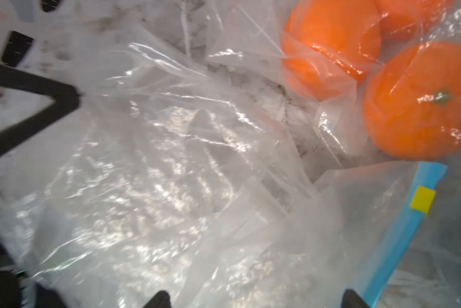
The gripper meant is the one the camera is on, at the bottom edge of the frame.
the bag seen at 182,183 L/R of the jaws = left
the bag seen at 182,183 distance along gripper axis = 15.3 centimeters
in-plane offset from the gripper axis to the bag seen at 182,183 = 8.2 centimeters left / 3.1 centimeters down
